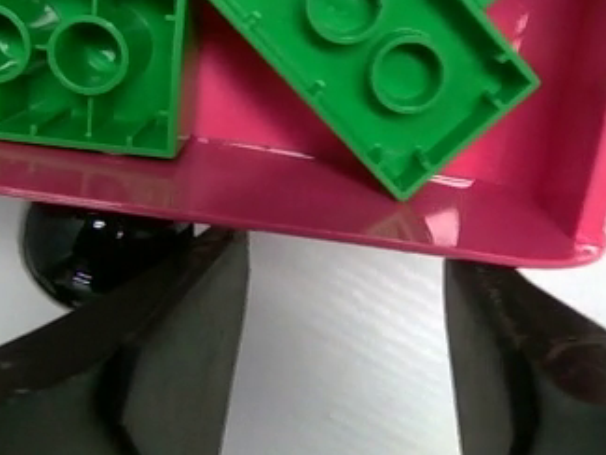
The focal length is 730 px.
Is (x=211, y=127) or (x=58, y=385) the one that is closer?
(x=58, y=385)

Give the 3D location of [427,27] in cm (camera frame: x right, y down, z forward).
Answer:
(2.2, -3.4, 12.2)

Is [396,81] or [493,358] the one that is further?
[396,81]

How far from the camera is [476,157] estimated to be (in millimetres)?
149

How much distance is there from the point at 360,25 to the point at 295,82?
1.5 cm

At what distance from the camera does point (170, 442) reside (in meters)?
0.101

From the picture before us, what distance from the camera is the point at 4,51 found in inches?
5.29

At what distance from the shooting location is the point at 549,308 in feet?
0.314

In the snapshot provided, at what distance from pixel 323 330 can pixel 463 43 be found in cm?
15.5

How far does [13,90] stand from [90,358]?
7.1 cm

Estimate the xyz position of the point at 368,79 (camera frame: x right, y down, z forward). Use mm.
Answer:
(11, -25, 122)

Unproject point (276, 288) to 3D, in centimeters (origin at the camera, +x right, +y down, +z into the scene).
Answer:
(-0.8, 2.0, 25.9)

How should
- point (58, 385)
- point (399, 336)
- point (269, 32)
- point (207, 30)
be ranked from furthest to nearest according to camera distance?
1. point (399, 336)
2. point (207, 30)
3. point (269, 32)
4. point (58, 385)

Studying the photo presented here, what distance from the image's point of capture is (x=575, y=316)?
0.094 m

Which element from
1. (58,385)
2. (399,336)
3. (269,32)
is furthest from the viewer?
(399,336)

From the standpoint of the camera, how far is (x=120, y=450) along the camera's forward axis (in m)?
0.083

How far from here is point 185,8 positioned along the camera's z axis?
0.409 feet

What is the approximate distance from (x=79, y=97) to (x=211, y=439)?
0.064 m

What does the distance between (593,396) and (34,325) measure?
22.8 cm

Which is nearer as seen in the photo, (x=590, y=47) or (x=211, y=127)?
(x=590, y=47)

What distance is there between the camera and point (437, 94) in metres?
0.120

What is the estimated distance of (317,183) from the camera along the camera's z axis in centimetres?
14.0
